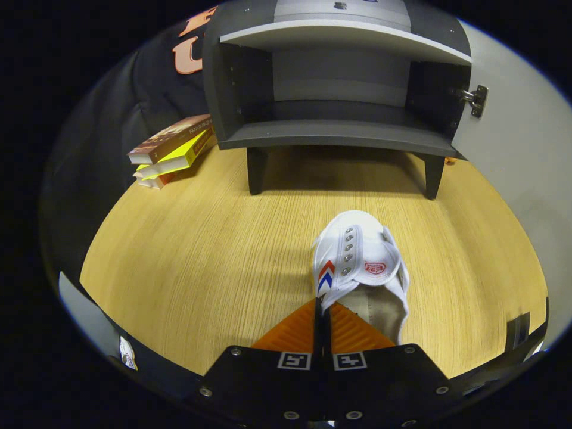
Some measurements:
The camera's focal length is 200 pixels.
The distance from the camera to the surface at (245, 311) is 19.6 centimetres.
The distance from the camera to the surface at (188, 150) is 39.1 centimetres.
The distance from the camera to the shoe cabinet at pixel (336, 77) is 34.3 centimetres.
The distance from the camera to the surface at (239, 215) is 30.7 centimetres.
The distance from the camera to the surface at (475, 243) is 19.1 centimetres.
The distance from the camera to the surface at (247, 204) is 32.4 centimetres.
